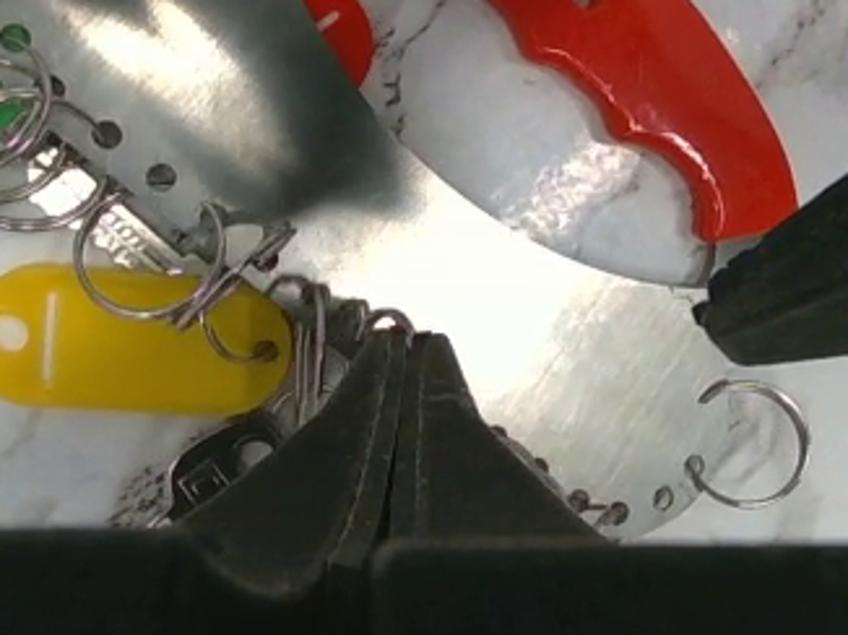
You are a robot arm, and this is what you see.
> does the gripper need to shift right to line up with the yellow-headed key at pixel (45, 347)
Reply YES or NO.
NO
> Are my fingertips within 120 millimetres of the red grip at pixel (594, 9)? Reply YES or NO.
YES
